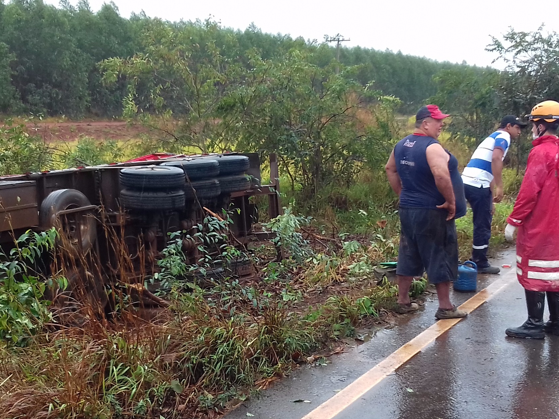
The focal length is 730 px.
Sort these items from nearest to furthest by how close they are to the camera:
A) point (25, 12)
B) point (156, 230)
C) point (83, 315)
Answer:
point (83, 315) → point (156, 230) → point (25, 12)

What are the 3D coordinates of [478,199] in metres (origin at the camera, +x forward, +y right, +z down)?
(8.44, 2.26, -0.11)

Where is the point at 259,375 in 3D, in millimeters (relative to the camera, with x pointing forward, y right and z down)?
(4939, -140, 1137)

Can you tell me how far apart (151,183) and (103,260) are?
0.99 metres

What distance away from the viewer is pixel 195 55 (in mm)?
14151

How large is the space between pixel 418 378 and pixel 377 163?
7.96 meters

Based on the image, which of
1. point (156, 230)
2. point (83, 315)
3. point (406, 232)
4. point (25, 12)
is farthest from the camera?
point (25, 12)

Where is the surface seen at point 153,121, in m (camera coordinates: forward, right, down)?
(13.65, -2.37, -1.65)

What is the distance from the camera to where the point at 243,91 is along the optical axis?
12165mm

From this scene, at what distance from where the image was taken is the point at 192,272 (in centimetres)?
671

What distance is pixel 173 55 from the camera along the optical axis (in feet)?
44.7

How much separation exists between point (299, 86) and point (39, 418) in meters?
9.30

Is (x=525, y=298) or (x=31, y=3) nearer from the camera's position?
(x=525, y=298)

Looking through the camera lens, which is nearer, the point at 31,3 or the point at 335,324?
the point at 335,324

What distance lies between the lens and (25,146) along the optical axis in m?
10.8

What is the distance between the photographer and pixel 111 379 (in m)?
4.30

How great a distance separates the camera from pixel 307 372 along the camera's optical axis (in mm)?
5111

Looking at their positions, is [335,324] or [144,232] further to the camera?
[144,232]

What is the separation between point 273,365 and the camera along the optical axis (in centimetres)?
512

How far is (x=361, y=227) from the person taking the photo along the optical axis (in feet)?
36.1

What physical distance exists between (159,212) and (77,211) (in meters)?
0.98

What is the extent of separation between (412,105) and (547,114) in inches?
2334

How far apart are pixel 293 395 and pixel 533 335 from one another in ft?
7.56
